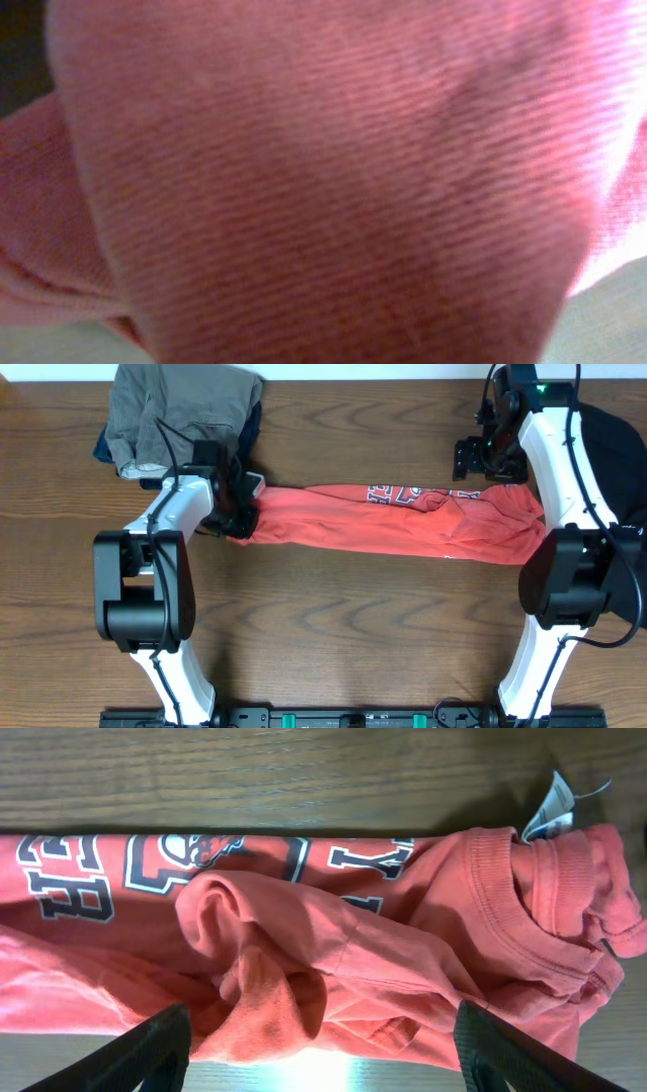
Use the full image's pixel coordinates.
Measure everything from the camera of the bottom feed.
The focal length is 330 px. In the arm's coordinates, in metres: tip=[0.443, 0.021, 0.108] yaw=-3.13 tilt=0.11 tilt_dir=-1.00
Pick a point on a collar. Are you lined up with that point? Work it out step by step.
Collar: pixel (506, 900)
Where the gripper would land: (330, 923)
Gap right in the picture ≈ 0.089 m
Gap up in the picture ≈ 0.014 m
Picture right, in the arm's axes = (cos(yaw), sin(yaw)) = (cos(-3.13), sin(-3.13)) = (-1.000, -0.012)
Picture up, in the arm's axes = (-sin(yaw), cos(yaw)) = (0.012, -1.000)
Move = gap right · picture right + gap up · picture up = 0.089 · (-1.000, -0.012) + 0.014 · (0.012, -1.000) = (-0.089, -0.015) m
Target = tip + move = (0.443, 0.021) + (-0.089, -0.015) = (0.354, 0.006) m
Length of the move = √((-0.089)² + (-0.015)²) = 0.090 m
Lined up (within 0.02 m)? 0.090 ≥ 0.02, so no
